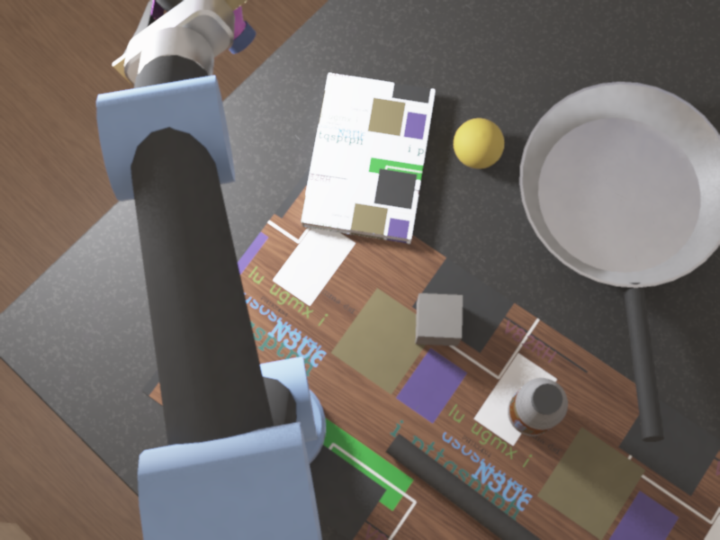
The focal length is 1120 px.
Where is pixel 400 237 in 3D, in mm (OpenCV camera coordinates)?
(45, -37, 1247)

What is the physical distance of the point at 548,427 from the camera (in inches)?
44.88

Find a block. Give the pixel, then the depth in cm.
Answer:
(438, 319), 119.6 cm

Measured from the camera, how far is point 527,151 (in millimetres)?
1250

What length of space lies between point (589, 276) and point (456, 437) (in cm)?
22.7

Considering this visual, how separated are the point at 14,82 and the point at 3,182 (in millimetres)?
207

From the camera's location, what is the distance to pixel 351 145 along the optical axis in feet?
4.180

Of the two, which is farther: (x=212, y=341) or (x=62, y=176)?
(x=62, y=176)

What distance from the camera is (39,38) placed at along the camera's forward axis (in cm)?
222.0

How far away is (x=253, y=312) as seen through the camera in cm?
124.5

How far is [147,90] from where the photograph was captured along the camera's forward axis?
0.792m

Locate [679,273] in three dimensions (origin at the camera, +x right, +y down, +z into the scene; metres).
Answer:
(0.348, 0.003, 1.214)

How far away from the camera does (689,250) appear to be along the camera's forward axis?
124.7cm

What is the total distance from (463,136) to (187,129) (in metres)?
0.532

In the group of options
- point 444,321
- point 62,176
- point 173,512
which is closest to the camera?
point 173,512

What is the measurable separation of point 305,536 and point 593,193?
810 mm

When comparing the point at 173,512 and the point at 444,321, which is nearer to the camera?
the point at 173,512

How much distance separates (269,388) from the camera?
92.0 cm

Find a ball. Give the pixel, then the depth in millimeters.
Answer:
[479, 143], 1238 millimeters
